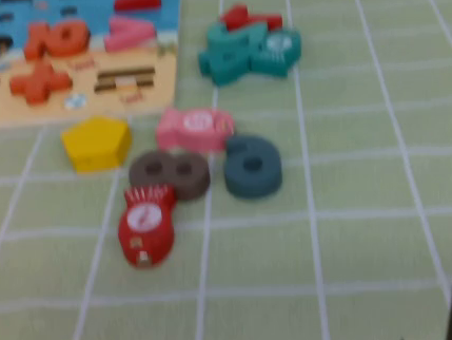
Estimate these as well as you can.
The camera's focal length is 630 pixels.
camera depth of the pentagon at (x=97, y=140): 32.4cm.
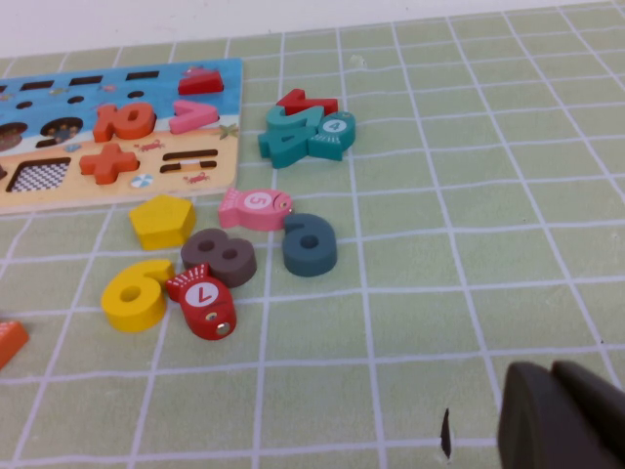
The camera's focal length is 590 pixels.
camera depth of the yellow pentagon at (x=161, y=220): 31.6cm.
